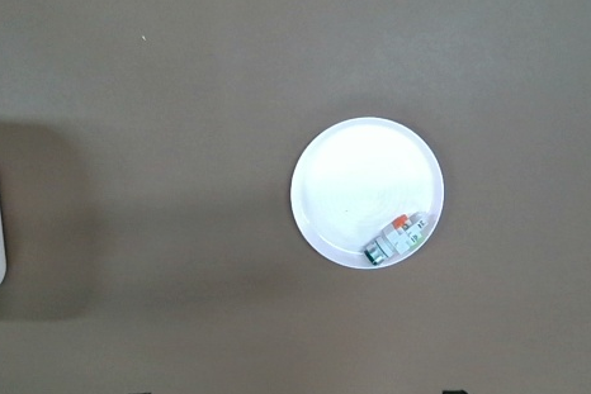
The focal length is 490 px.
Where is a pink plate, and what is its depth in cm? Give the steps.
Pixel: (354, 175)
Opposite edges: (291, 193), (444, 193)
Span in the image = 444 − 291 = 153 px
Physical span ≈ 18.5 cm
Distance from the camera = focal length × physical span ÷ span in the image = 490 × 18.5 ÷ 153 = 59.2 cm
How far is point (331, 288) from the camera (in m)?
0.633
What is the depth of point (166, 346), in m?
0.650
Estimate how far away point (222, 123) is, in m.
0.591
